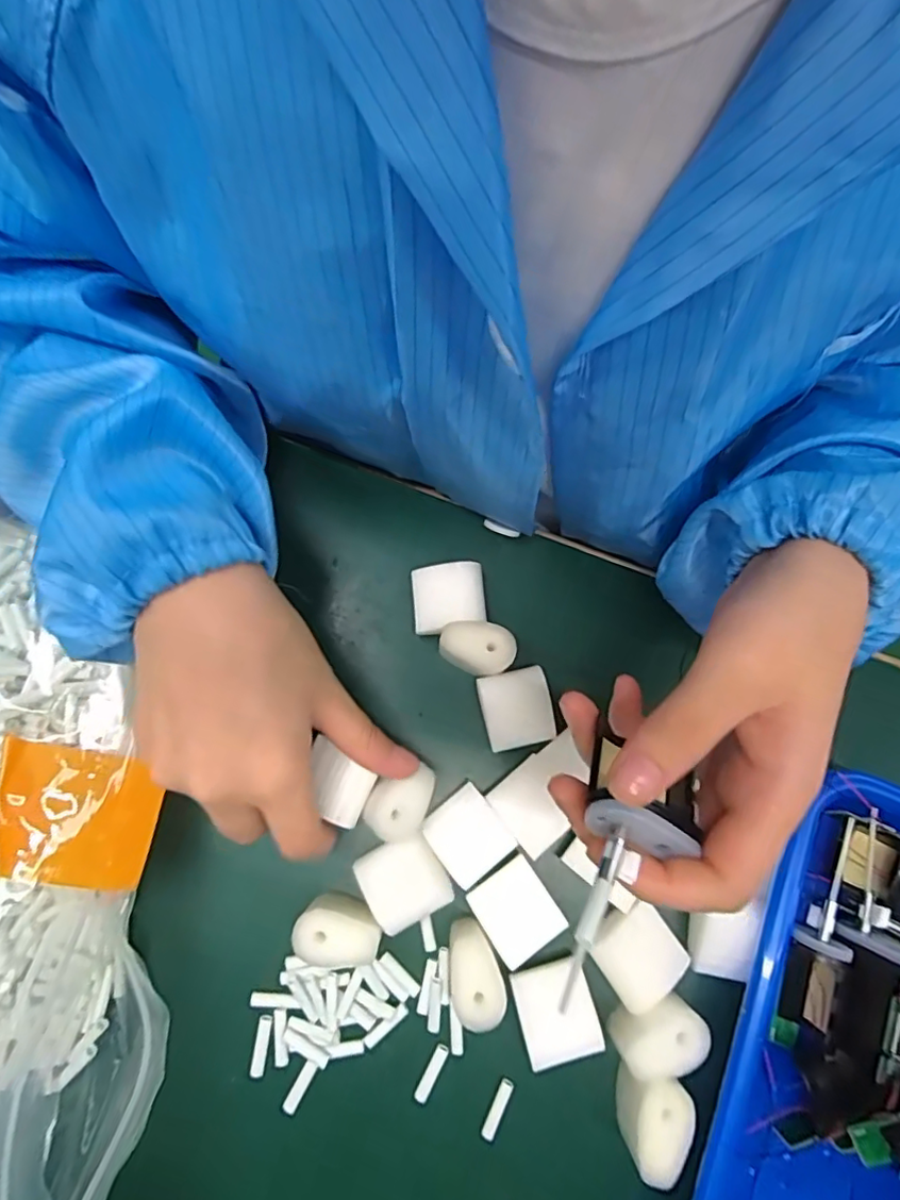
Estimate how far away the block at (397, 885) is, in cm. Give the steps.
Edge pixels: (382, 844), (423, 919)
Actual size: about 3.9 cm
Size in the image = sqrt((423 - 382)^2 + (919 - 844)^2) = 85 px
Focal length: about 610 px
Depth = focal length * actual size / size in the image = 610 * 3.9 / 85 = 28.0 cm
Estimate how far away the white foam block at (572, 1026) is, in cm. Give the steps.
Edge pixels: (540, 965), (571, 1062)
Actual size: about 4.5 cm
Size in the image = sqrt((571 - 540)^2 + (1062 - 965)^2) = 102 px
Depth = focal length * actual size / size in the image = 610 * 4.5 / 102 = 26.9 cm
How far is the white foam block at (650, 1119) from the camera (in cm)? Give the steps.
Edge pixels: (659, 1079), (659, 1191)
Actual size: about 4.7 cm
Size in the image = 1191 - 1079 = 112 px
Depth = focal length * actual size / size in the image = 610 * 4.7 / 112 = 25.6 cm
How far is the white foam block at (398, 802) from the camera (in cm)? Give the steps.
Edge pixels: (420, 762), (381, 841)
Actual size: about 4.0 cm
Size in the image = sqrt((420 - 381)^2 + (841 - 762)^2) = 88 px
Depth = focal length * actual size / size in the image = 610 * 4.0 / 88 = 27.7 cm
